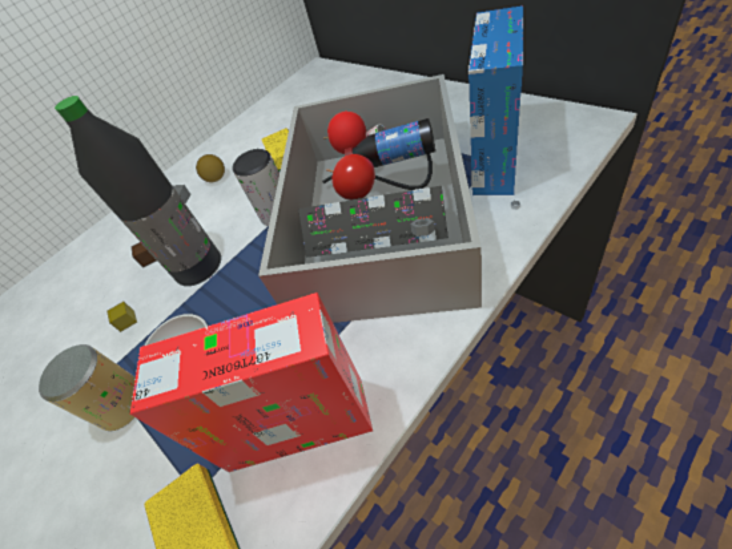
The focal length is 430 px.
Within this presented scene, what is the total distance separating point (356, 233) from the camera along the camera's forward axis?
1.938ft

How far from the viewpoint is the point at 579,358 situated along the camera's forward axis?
1.20 m

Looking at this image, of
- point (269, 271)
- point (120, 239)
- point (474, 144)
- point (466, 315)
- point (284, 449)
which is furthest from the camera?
point (120, 239)

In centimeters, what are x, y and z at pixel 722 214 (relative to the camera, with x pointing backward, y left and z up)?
(-138.2, -109.9, 18.7)

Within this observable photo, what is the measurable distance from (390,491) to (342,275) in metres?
0.79

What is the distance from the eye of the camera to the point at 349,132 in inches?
26.98

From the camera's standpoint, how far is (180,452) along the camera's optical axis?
52.6cm

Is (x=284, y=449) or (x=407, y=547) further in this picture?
(x=407, y=547)

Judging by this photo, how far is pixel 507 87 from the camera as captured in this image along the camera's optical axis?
53.9 centimetres

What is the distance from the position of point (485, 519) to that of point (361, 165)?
873mm

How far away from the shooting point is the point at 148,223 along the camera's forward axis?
23.21 inches

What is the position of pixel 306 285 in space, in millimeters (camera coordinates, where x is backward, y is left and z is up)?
(-529, 74, -13)

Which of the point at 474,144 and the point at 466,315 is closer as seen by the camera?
the point at 466,315

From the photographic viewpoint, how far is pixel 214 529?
43.8 centimetres

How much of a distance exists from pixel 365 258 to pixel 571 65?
1.848ft

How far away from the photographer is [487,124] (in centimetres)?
58.5

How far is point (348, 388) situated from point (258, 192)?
39.8 centimetres
